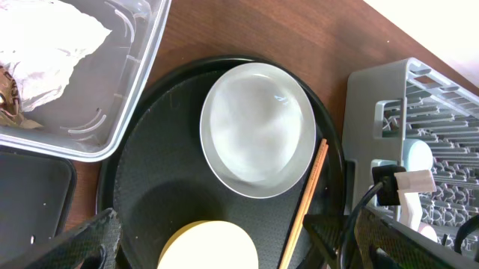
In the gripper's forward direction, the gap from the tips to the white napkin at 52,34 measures 6.7in.
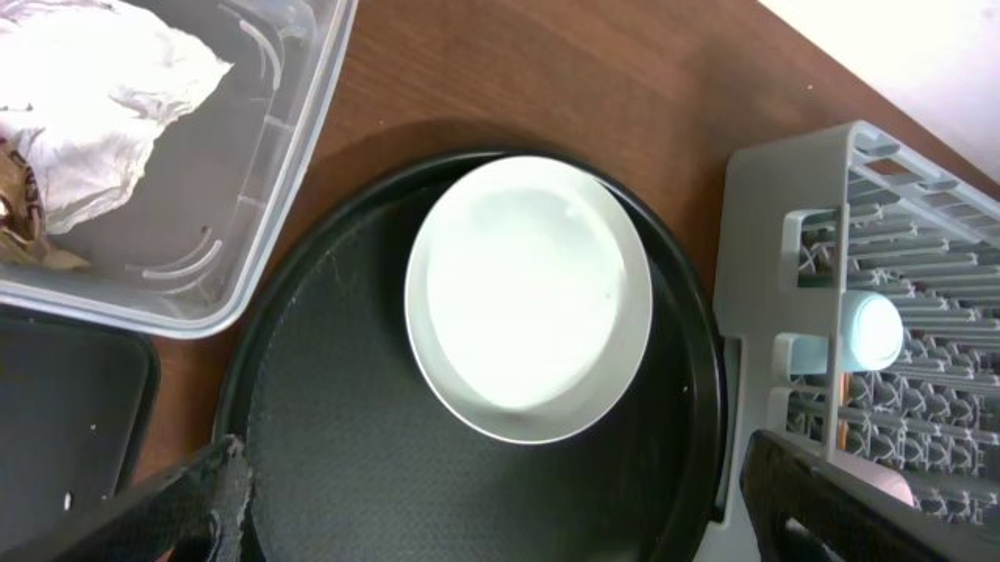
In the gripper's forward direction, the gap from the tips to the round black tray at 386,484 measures 5.7in.
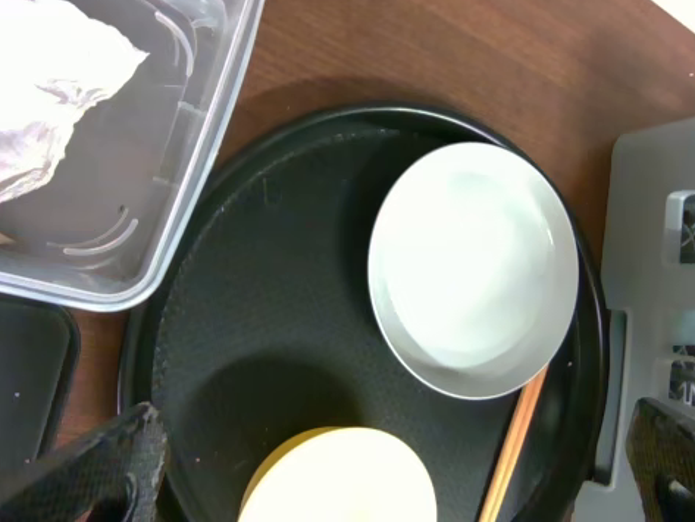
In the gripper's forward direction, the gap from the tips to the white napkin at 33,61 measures 6.7in.
